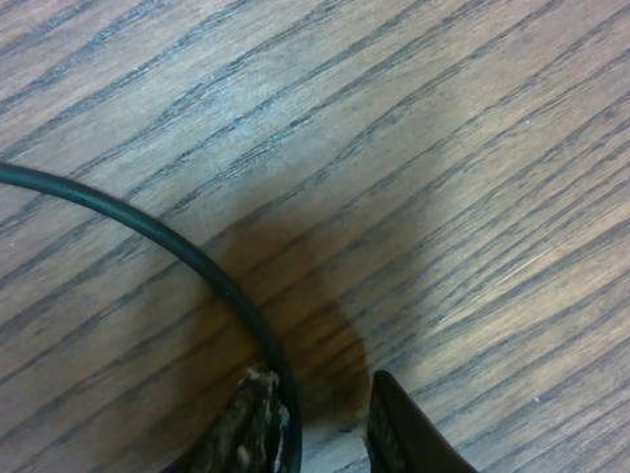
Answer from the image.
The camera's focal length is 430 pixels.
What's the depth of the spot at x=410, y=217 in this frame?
10.0 centimetres.

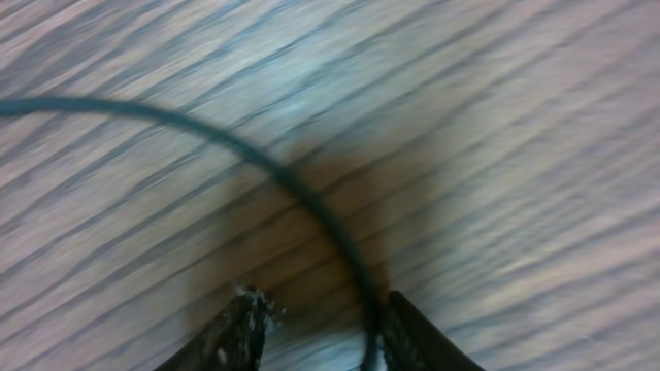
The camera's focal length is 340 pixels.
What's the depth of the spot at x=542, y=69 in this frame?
9.3 centimetres.

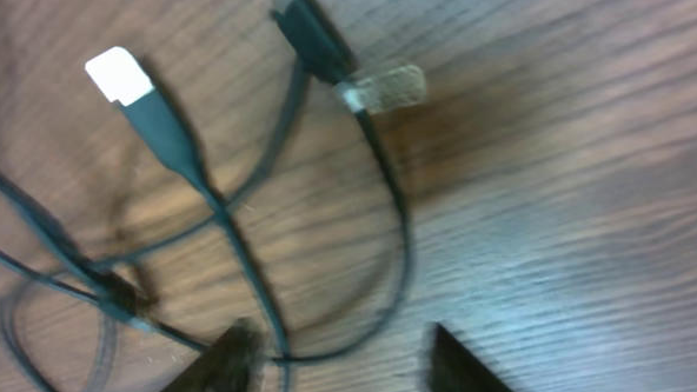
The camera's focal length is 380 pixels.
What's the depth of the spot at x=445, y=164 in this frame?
12.1 centimetres.

